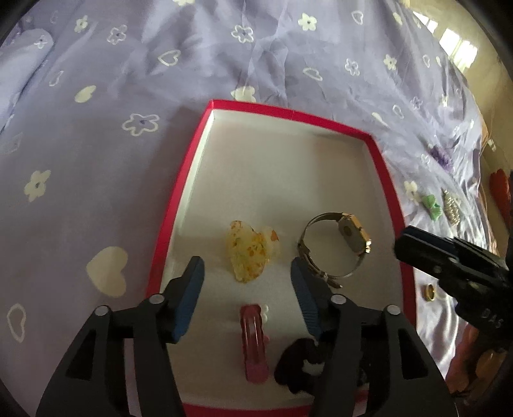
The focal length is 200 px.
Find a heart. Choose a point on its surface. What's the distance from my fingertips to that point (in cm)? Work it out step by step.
Where the fingertips would meet: pixel (246, 262), depth ≈ 13.1 cm
Heart: pixel (248, 250), depth ≈ 12.8 cm
Ahead = object depth - fingertip depth = 12.8 - 13.1 = -0.3 cm
Right of the fingertips ≈ 0.1 cm
Down from the fingertips ≈ -0.9 cm
Straight-line distance = sqrt(ahead^2 + right^2 + down^2) = sqrt((-0.3)^2 + 0.1^2 + (-0.9)^2) = 1.0 cm
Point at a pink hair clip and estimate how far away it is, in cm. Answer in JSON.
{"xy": [255, 343], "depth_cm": 10.9}
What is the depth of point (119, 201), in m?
0.143
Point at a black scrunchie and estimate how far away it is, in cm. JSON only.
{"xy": [301, 362], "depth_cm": 10.0}
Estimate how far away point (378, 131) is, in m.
0.255
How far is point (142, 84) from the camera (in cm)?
20.8
